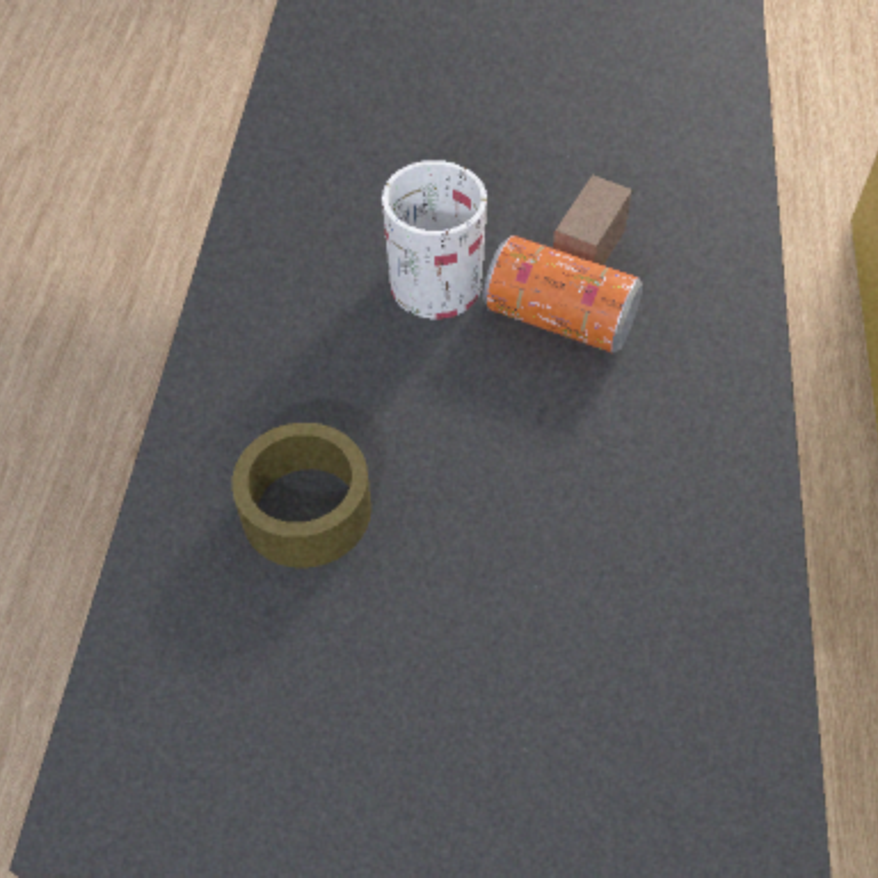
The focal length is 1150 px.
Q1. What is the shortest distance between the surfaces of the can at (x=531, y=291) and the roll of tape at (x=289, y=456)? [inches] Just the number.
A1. 7.2

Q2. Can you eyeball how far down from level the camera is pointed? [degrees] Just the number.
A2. 56

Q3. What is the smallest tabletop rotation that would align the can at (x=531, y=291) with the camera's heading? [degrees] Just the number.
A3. 64

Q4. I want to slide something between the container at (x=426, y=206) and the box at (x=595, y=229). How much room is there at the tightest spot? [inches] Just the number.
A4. 2.5

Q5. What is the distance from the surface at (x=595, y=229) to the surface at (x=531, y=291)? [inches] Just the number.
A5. 3.6

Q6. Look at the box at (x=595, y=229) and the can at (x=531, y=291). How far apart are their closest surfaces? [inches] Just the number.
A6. 0.5

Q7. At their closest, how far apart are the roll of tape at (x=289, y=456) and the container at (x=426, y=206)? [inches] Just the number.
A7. 6.4

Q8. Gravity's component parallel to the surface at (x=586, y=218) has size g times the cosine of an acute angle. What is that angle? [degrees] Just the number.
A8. 90

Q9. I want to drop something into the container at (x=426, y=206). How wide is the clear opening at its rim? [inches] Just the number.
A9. 3.0

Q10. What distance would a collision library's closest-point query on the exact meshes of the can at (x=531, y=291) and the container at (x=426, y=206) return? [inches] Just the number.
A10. 0.5

